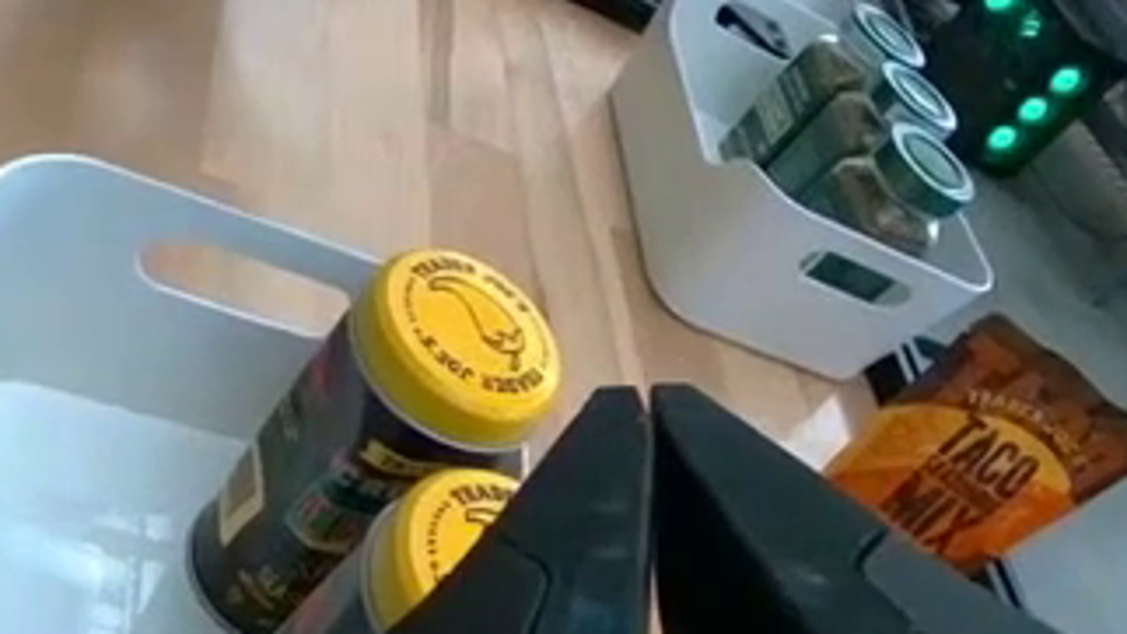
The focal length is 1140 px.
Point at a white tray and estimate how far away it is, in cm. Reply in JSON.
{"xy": [736, 243], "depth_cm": 47.3}
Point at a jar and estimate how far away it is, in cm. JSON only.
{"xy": [425, 387], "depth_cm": 23.8}
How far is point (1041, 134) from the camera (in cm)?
339.2
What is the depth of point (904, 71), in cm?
53.5
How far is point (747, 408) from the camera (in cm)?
48.8
